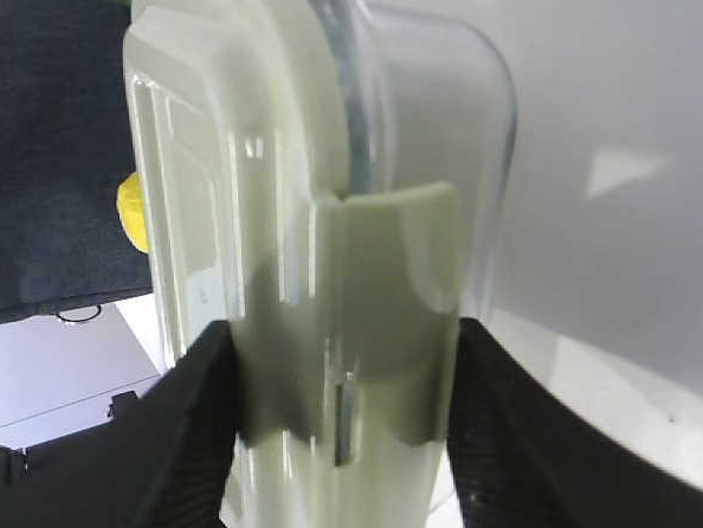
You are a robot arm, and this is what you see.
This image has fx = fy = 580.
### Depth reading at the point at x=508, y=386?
9.0 cm

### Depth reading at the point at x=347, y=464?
10.7 cm

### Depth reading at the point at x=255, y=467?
12.4 cm

